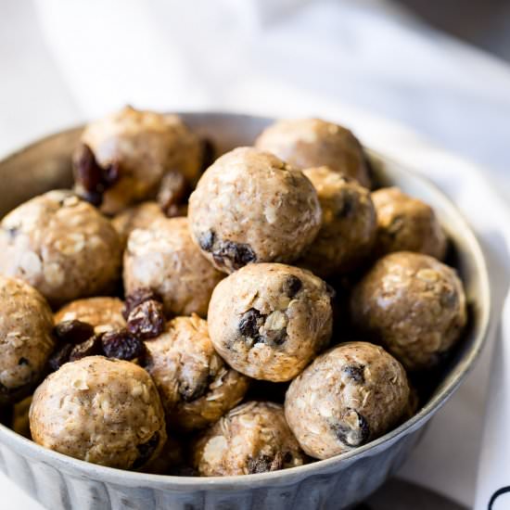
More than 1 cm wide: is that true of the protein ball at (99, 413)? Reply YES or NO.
YES

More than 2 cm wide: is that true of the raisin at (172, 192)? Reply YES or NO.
NO

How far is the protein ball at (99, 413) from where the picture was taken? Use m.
Maybe 0.28 m.

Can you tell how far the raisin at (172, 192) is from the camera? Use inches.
It's about 14 in away.

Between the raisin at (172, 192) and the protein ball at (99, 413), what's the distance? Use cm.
approx 10 cm

